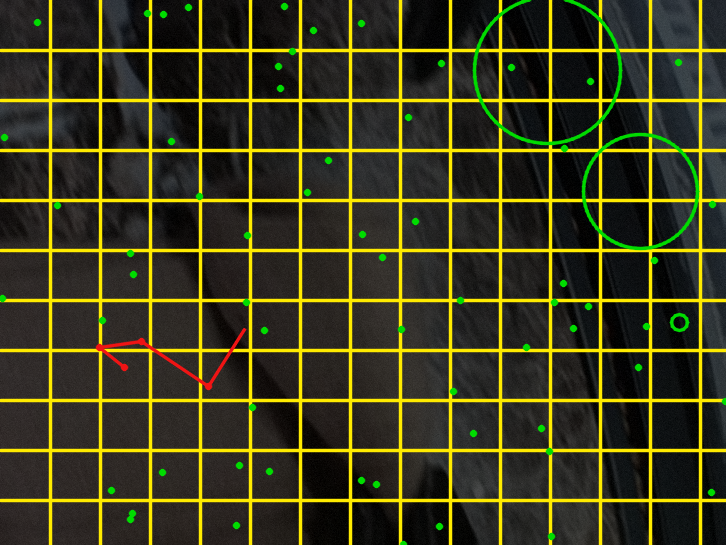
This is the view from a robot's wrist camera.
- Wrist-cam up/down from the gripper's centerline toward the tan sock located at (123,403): up
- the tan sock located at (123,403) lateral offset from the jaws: 4.6 centimeters left
